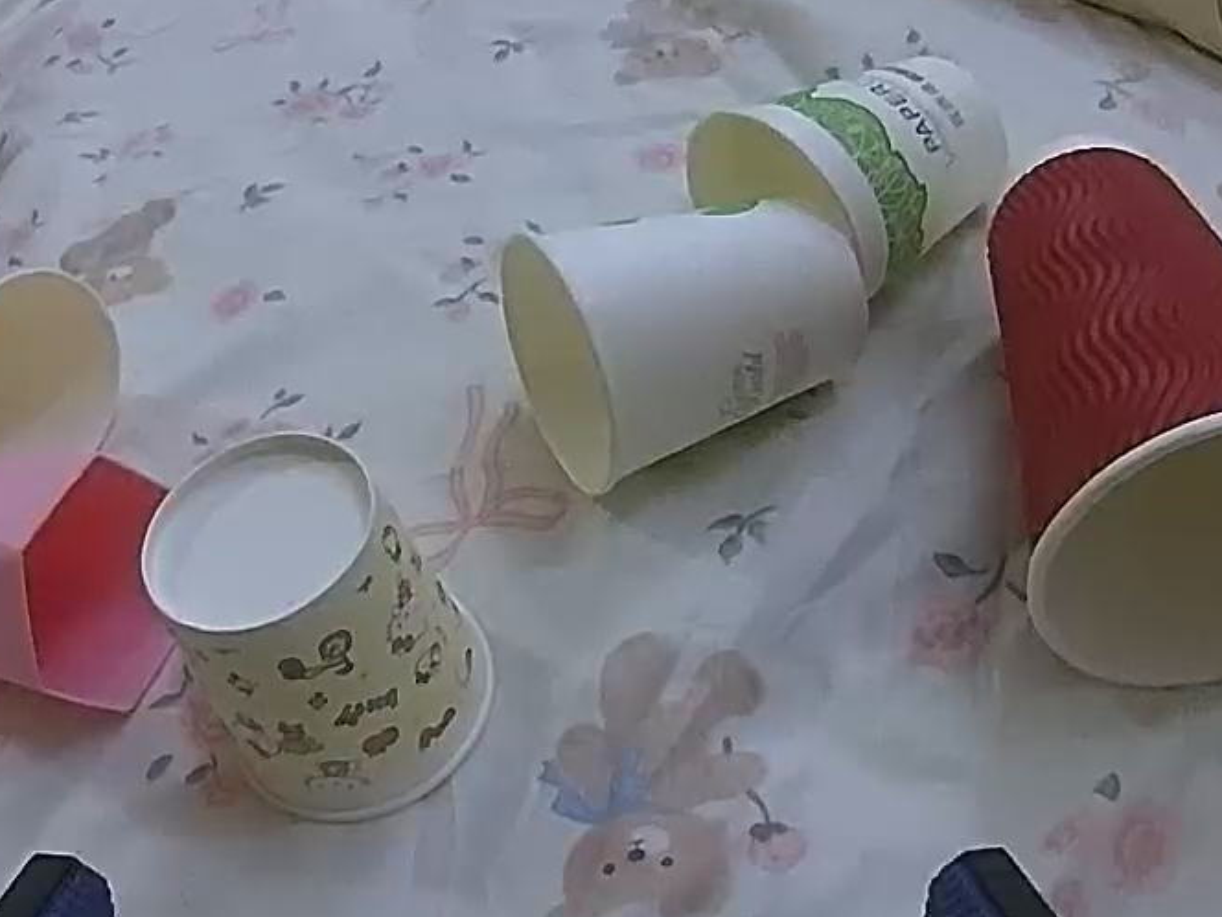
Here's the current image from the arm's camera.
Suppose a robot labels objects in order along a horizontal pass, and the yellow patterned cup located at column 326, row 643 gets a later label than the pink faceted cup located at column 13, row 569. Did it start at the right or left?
left
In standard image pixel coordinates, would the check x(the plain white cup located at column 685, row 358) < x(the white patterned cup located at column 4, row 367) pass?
no
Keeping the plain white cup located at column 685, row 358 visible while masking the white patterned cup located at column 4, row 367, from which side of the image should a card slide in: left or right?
left
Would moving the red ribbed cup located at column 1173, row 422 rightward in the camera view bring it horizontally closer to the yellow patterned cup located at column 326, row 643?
no
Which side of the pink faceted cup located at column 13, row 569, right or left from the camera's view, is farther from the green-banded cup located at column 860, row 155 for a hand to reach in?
left
